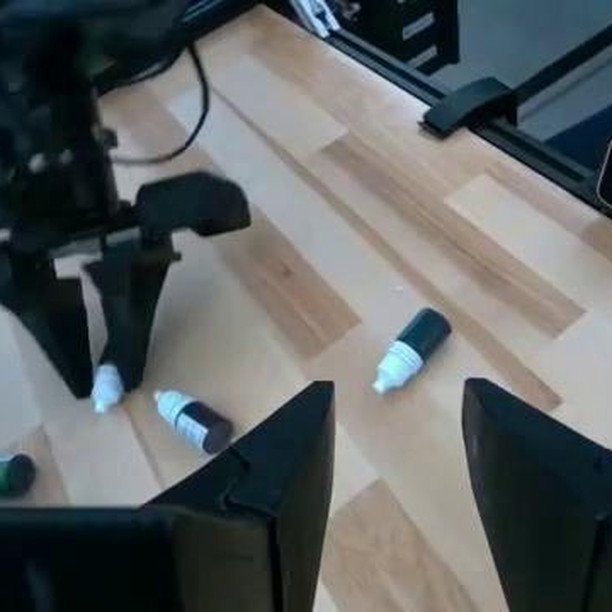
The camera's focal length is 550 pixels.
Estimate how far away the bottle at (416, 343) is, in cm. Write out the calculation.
Actual span ≈ 4.9 cm
Edges: (376, 389), (441, 315)
Span in the image = √((441 − 376)² + (389 − 315)²) = 98 px
Depth = focal length × actual span / span in the image = 550 × 4.9 / 98 = 27.5 cm
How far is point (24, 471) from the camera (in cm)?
28.5
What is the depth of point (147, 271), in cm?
29.5
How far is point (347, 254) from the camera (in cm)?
32.9
